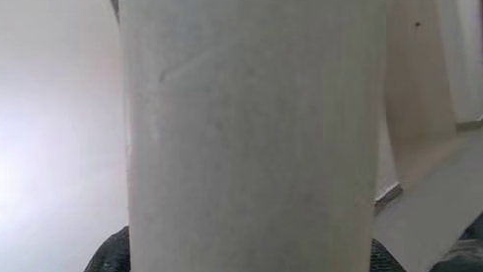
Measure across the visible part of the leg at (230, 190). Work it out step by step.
Actual span ≈ 3.6 cm
Opposite edges: (128, 190), (374, 190)
Span in pixels = 374 - 128 = 246 px
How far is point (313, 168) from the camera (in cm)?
5.2
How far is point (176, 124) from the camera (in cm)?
5.4
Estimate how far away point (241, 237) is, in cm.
5.2
